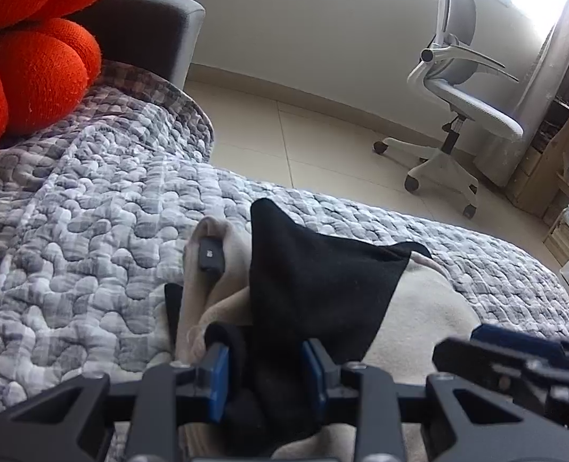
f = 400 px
Give me the range from the camera to the black fabric near (317, 285). Give it in centimeters. Answer in JSON.
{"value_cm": 17.8}
Give me the range from the camera to the grey quilted cover near (30, 265). Give it in centimeters. Answer in JSON.
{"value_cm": 20.1}
Give me the range from the camera to the spot at (275, 213). Give it in centimeters. Answer in JSON.
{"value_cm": 19.0}
Give me the range from the camera to the spot at (191, 131). Give it in centimeters. Answer in JSON.
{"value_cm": 56.3}
